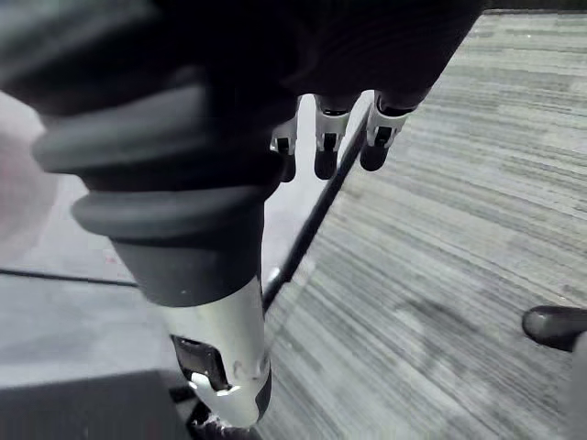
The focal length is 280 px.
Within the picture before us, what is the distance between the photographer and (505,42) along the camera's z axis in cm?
59.1

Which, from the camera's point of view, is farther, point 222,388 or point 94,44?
point 222,388

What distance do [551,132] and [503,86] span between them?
0.145 meters

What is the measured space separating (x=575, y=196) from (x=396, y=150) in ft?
1.132

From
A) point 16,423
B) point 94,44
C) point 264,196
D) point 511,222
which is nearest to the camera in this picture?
point 94,44

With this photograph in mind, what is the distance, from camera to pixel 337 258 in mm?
717

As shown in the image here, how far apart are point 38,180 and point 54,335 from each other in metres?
0.268

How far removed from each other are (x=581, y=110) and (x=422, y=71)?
0.676 meters

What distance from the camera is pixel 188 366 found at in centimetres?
7.6

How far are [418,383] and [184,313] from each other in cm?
62.1

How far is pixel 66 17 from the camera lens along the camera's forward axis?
0.034 m

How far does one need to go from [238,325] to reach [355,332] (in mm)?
632

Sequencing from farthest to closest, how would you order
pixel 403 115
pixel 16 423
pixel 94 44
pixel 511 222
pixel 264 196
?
pixel 511 222
pixel 16 423
pixel 403 115
pixel 264 196
pixel 94 44

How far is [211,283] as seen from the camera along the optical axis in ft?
0.198

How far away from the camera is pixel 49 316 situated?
1.425 ft

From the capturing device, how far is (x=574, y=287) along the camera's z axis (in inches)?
17.30

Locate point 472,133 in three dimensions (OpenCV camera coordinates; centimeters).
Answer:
(40.2, -21.3, 59.3)

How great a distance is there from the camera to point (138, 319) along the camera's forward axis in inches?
21.48

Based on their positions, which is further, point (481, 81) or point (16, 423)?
point (481, 81)

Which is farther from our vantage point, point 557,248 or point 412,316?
point 412,316

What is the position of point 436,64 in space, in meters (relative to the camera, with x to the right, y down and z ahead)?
(0.039, -0.043, 0.071)

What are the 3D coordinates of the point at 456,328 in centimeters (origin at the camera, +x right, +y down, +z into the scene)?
(32.4, 18.5, 52.7)

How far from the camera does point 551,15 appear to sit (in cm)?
54.3
